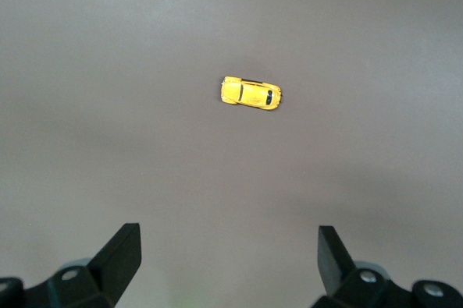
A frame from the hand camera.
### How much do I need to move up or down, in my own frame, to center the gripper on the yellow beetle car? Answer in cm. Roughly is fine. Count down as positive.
-7

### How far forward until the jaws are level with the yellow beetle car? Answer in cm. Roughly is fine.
37

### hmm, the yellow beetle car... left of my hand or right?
right

